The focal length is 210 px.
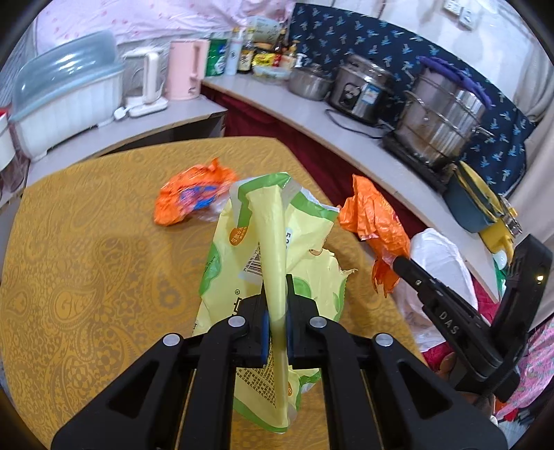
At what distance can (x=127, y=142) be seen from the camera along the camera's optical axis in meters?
0.428

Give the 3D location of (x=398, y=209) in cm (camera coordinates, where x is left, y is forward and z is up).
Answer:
(-32.9, 51.4, 4.1)

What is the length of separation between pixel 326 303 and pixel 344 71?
2.752 feet

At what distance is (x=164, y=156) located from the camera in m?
0.365

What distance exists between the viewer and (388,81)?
1.955 feet

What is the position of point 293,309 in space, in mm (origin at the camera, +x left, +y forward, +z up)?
(-6, 86, -36)

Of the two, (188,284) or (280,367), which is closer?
(280,367)

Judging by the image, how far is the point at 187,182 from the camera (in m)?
0.283

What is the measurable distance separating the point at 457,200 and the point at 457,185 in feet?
0.158

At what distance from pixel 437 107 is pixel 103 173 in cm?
84.8

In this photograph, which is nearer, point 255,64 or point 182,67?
point 182,67

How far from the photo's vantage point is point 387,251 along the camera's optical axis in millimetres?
191

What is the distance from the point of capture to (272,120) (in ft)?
2.035

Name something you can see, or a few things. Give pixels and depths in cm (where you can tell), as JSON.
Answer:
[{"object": "yellow-green wrapper", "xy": [273, 222], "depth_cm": 9.8}, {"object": "counter", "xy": [86, 260]}]

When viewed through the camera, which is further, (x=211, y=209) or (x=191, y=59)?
(x=191, y=59)

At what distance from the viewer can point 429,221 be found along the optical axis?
42.7cm

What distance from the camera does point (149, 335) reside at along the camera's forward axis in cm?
18.2

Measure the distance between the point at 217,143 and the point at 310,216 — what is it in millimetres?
376
